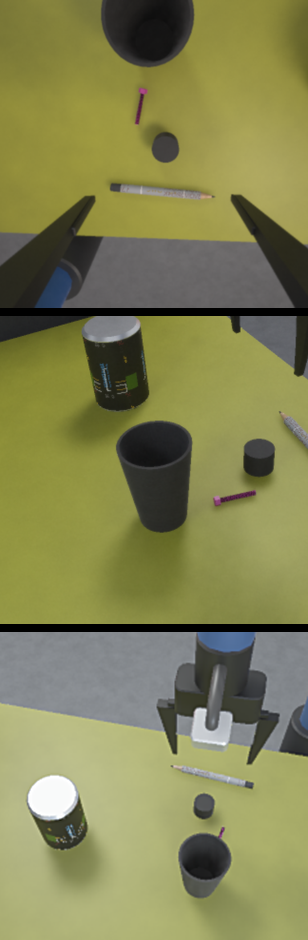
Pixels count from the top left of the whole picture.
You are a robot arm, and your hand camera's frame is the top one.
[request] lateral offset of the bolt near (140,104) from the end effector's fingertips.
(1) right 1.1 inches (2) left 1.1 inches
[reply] 2
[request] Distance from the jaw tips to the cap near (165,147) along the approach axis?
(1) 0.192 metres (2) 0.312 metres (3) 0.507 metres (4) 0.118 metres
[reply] 4
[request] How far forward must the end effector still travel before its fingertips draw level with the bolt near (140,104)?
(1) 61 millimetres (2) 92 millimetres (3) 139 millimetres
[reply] 3
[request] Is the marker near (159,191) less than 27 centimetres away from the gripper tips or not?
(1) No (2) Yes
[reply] 2
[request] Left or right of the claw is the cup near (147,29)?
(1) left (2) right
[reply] 1
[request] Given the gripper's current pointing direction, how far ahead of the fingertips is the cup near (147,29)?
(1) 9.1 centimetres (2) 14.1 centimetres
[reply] 2
